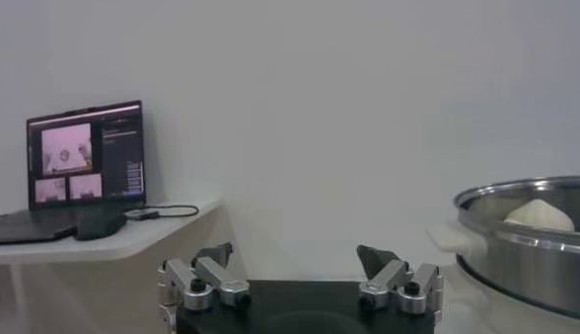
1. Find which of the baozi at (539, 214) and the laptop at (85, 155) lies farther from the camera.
The laptop.
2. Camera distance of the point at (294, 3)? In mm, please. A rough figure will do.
722 millimeters.
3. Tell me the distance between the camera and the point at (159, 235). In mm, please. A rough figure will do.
521 millimeters.
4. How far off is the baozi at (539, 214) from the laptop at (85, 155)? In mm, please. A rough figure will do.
923 millimeters.
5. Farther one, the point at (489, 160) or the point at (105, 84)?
The point at (105, 84).
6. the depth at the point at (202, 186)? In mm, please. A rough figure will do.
787 millimeters.
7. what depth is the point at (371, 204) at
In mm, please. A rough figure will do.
713 millimeters.
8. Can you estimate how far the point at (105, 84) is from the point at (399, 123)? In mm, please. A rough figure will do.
733 millimeters.
